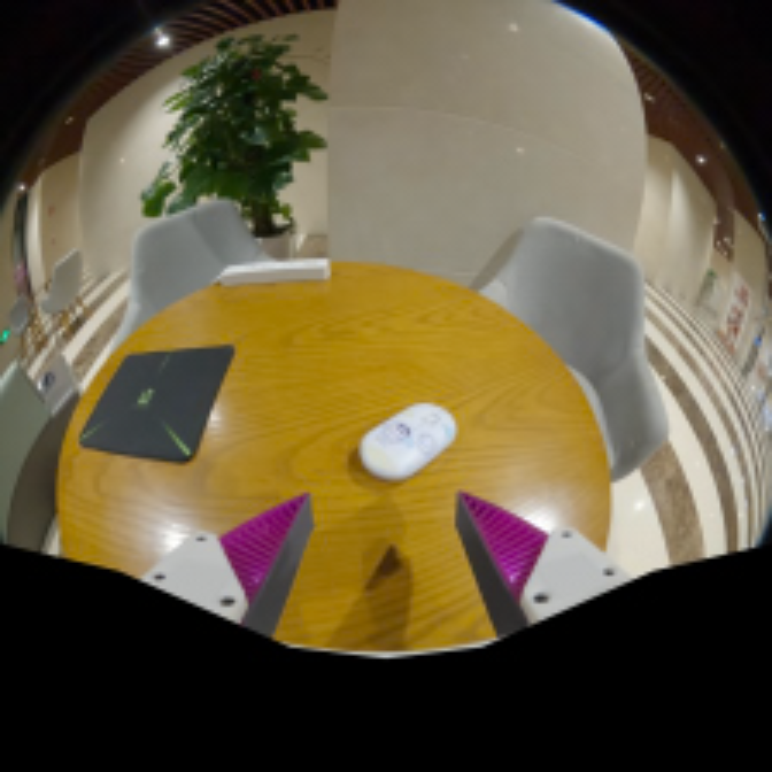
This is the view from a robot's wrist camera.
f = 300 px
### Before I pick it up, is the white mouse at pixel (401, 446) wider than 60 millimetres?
Nope.

